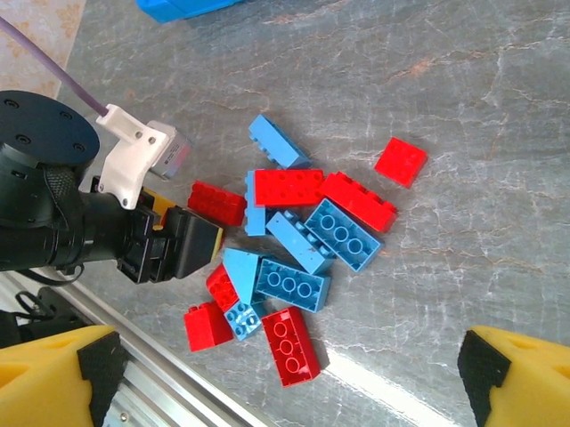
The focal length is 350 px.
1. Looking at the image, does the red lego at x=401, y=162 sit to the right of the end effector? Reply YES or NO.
YES
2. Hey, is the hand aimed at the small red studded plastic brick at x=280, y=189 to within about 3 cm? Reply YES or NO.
NO
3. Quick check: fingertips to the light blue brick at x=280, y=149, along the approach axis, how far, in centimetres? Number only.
25.0
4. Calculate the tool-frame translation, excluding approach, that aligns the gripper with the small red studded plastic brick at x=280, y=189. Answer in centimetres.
left by 0.8 and down by 4.7
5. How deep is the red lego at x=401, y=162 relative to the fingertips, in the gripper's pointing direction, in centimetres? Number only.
20.8
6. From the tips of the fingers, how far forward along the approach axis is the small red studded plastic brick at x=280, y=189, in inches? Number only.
8.7
